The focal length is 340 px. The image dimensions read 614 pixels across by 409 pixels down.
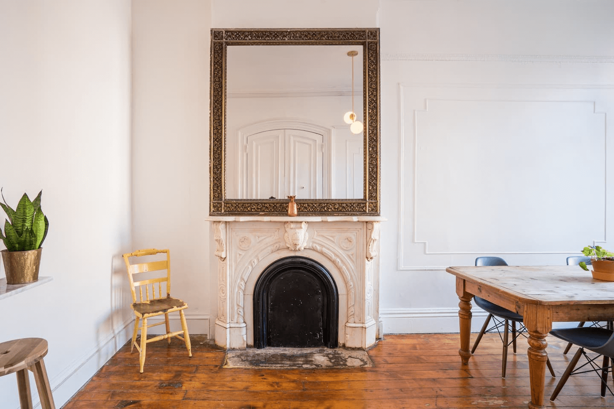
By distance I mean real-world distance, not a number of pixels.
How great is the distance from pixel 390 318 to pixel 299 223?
5.08 ft

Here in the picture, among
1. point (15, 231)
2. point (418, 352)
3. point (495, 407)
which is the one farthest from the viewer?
point (418, 352)

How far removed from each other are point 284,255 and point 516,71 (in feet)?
10.9

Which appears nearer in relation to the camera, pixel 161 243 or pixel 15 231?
pixel 15 231

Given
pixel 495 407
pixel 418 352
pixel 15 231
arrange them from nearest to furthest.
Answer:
pixel 15 231 < pixel 495 407 < pixel 418 352

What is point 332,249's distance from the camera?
11.2 ft

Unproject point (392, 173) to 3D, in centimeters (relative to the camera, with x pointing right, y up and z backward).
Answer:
(95, 35, -377)

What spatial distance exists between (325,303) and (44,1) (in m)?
3.28

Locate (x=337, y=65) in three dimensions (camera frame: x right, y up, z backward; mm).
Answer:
(308, 1427, -3469)

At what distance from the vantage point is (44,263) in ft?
7.45

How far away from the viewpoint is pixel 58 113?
241cm

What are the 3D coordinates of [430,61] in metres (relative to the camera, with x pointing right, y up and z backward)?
(1.38, 1.60, -3.78)

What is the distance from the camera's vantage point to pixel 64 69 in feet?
8.15

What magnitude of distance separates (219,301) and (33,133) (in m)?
2.13

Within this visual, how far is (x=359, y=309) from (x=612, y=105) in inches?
147

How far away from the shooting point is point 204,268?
3.70 meters

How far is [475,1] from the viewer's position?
3781 mm

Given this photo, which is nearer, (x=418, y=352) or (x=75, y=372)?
(x=75, y=372)

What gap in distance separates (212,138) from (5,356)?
2355 mm

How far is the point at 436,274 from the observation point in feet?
12.5

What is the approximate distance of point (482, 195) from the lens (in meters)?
3.83

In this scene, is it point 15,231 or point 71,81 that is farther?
point 71,81

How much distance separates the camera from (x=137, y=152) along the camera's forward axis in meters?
3.66
